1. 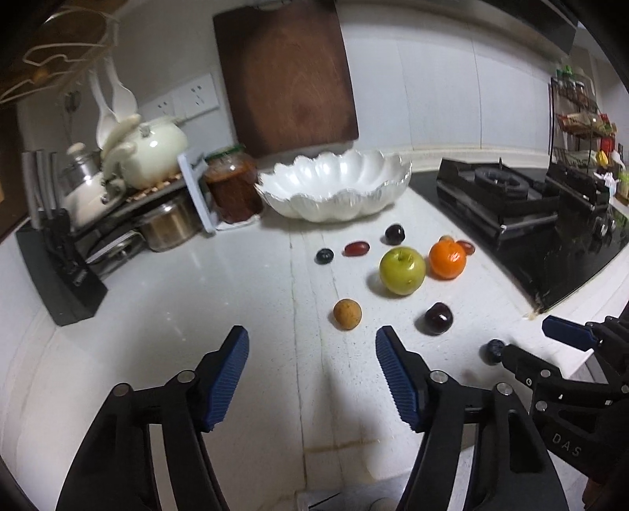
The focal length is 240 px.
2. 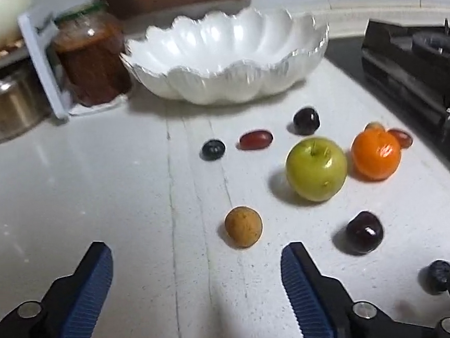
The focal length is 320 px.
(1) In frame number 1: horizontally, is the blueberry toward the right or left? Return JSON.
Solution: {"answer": "right"}
